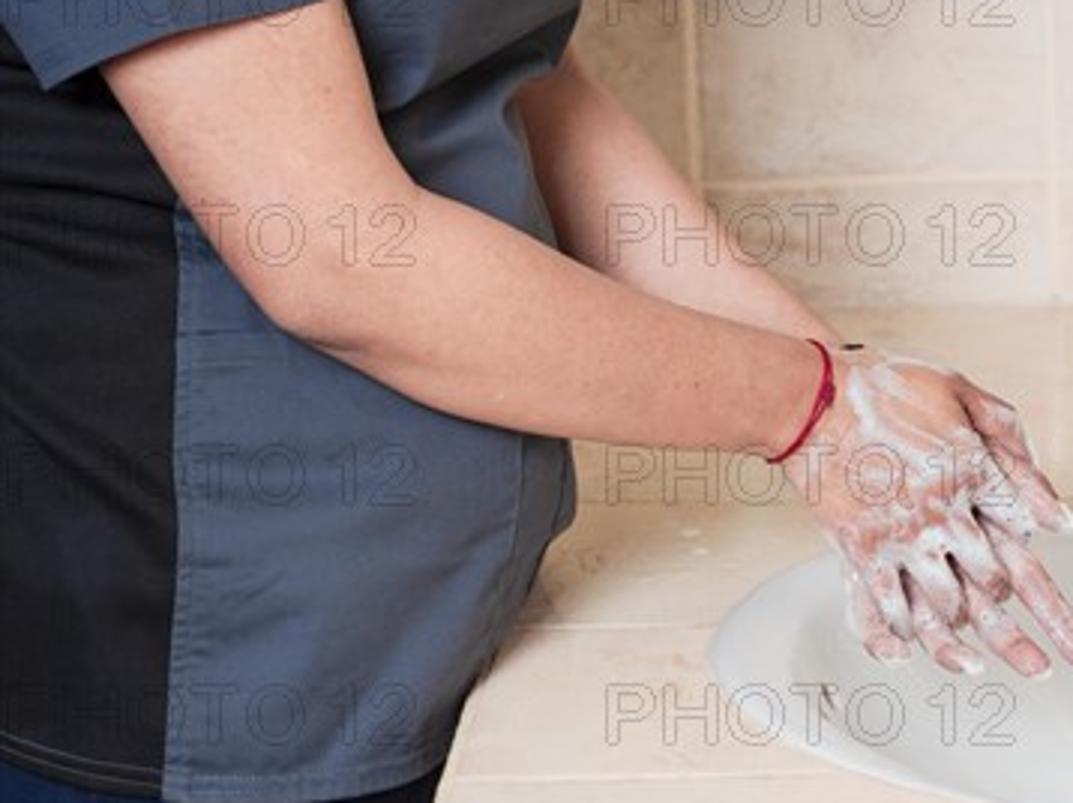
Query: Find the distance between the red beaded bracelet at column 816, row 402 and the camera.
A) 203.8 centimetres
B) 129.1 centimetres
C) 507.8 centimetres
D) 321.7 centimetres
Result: A
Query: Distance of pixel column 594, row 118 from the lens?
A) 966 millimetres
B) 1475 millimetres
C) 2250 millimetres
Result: C
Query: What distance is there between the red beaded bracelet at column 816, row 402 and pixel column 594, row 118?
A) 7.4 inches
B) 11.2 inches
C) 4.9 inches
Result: B
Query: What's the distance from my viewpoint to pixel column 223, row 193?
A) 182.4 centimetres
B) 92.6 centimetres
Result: A
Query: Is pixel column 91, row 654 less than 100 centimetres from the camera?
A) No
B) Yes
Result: A
